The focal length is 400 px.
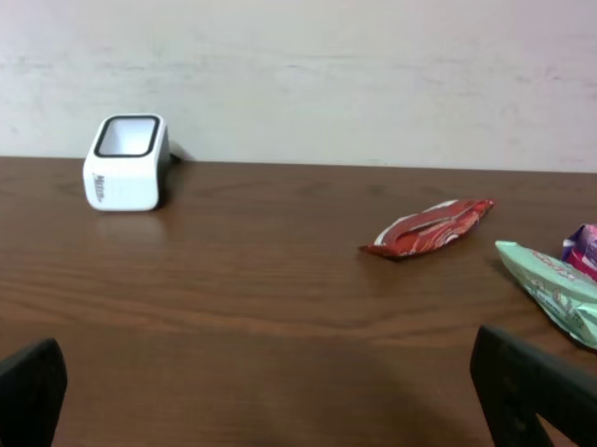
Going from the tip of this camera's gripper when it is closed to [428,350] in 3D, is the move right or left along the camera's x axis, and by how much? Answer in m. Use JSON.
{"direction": "right", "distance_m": 0.106}

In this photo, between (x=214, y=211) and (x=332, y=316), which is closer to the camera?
(x=332, y=316)

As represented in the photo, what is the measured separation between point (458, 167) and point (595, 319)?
1.178 ft

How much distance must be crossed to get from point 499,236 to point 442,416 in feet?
0.835

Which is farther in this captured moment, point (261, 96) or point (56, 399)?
point (261, 96)

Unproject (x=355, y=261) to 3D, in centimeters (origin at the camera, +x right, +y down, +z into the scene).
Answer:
(5.5, 3.8, 40.8)

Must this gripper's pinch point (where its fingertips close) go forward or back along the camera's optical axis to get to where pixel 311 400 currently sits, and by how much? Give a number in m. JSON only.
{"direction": "forward", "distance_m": 0.177}

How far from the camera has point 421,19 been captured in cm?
51.7

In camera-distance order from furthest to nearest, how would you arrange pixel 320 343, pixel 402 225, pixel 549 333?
pixel 402 225
pixel 549 333
pixel 320 343

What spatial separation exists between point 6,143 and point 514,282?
0.720 metres

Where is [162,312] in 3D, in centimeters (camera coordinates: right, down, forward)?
(-11.6, 7.6, 33.4)

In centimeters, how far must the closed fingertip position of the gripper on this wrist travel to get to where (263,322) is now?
24.1

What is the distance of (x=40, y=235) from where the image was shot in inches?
16.66

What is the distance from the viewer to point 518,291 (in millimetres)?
379

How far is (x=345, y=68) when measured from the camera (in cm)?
54.7

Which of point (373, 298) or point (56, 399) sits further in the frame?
point (373, 298)

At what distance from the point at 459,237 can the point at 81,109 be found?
54.4cm

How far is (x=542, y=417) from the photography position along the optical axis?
7.7 cm

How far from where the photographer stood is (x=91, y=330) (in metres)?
0.311

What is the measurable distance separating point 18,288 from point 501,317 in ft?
1.400

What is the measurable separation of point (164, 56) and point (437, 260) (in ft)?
1.418

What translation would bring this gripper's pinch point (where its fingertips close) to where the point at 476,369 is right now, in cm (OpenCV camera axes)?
(5.0, -0.1, 0.3)

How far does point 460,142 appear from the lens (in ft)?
1.972

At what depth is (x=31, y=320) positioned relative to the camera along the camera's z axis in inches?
12.43

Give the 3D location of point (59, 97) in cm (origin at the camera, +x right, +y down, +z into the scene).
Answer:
(-35.5, -18.7, 56.3)

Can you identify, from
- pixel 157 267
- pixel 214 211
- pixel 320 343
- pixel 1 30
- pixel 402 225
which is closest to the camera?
pixel 320 343

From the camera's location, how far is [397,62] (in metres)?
0.544
